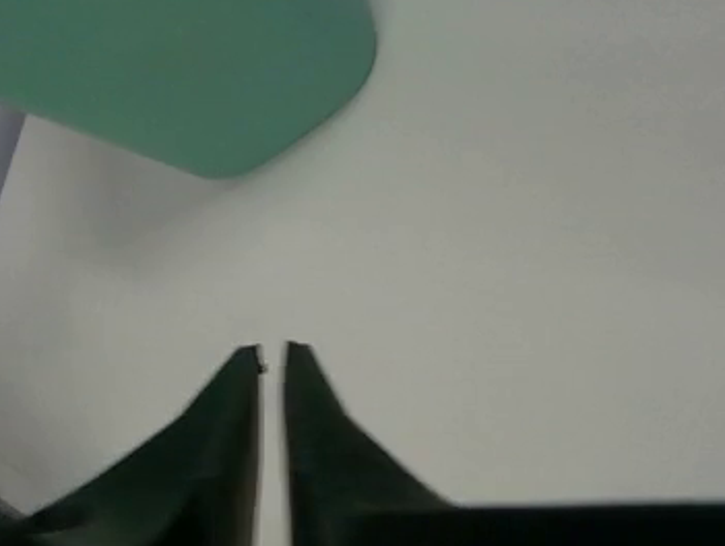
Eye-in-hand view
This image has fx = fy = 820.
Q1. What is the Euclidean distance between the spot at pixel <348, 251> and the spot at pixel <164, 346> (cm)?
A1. approximately 17.6 centimeters

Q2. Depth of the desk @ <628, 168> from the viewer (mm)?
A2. approximately 433 millimeters

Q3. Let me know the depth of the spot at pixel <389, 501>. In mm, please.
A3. approximately 80 millimeters

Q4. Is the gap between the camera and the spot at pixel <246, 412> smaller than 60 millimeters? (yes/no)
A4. no

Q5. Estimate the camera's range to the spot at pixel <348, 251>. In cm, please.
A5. approximately 52.8 centimeters

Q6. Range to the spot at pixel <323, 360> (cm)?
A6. approximately 51.9 centimeters

